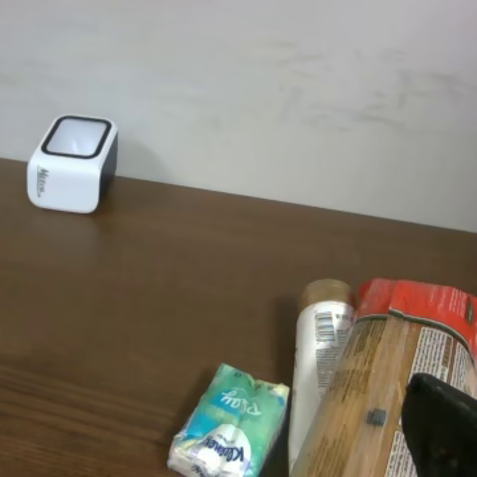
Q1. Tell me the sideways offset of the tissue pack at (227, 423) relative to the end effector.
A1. right by 2.1 cm

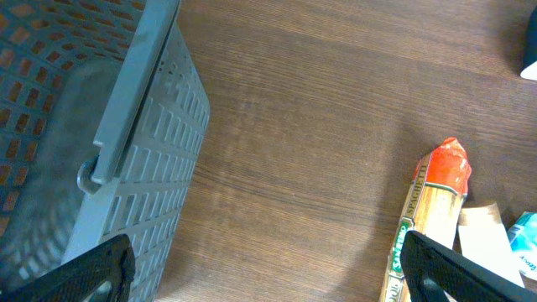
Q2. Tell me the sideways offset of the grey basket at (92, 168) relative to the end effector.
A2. left by 9.5 cm

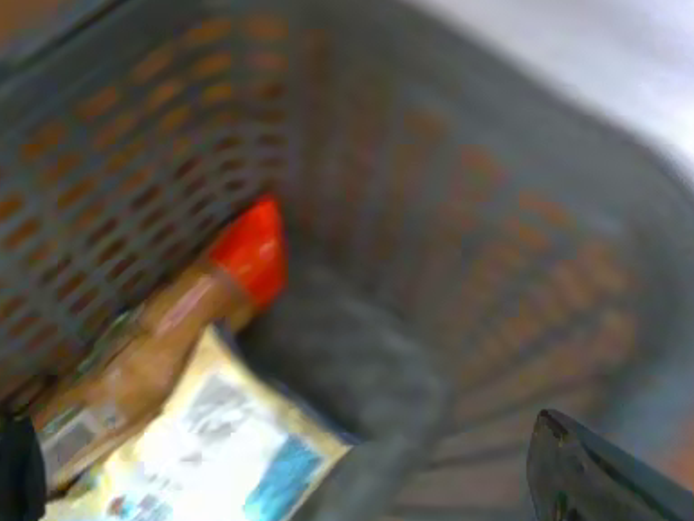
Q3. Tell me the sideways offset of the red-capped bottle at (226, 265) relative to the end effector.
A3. left by 4.9 cm

